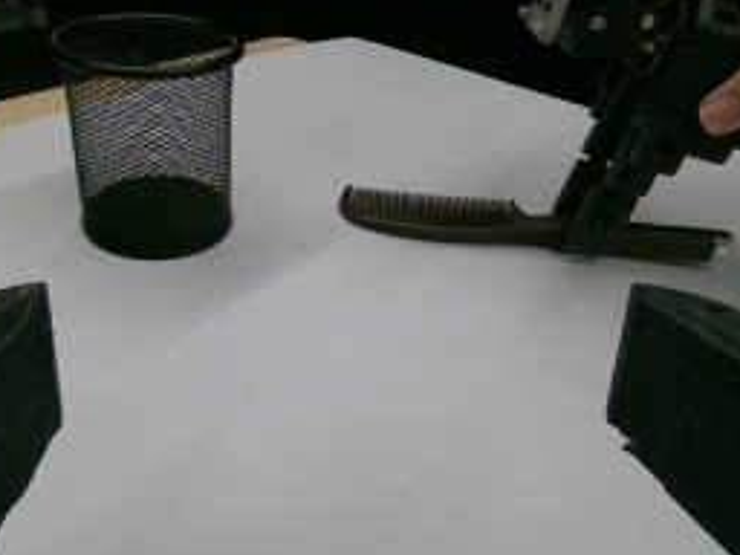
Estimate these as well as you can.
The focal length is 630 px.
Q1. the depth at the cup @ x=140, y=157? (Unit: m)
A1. roughly 0.291 meters

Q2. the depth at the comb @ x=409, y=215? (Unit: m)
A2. roughly 0.371 meters

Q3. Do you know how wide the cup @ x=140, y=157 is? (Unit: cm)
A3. roughly 7.4 centimeters

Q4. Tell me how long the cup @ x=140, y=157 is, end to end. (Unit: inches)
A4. roughly 5.1 inches

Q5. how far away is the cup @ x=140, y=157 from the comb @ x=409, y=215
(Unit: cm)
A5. roughly 16.1 centimeters

